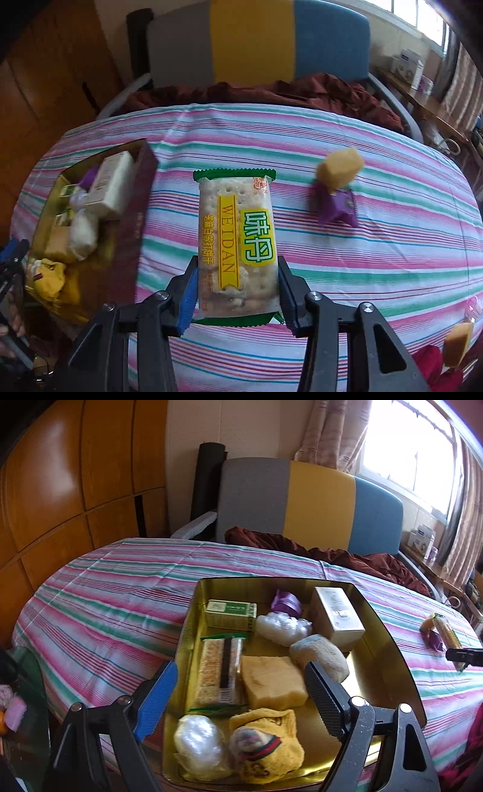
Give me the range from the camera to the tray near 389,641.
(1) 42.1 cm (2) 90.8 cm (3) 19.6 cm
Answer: 3
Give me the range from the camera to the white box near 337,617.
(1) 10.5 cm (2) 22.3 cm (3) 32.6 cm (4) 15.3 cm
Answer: 2
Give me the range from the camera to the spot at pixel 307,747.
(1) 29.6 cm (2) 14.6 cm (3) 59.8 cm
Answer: 2
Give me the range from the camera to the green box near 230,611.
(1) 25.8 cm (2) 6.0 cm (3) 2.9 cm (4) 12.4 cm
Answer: 1
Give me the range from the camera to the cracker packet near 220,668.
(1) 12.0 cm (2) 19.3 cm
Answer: 2
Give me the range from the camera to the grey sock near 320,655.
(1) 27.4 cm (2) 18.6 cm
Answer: 2
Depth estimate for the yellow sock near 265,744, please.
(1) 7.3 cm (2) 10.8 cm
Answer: 2
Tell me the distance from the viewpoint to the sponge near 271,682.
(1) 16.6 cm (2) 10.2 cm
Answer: 1
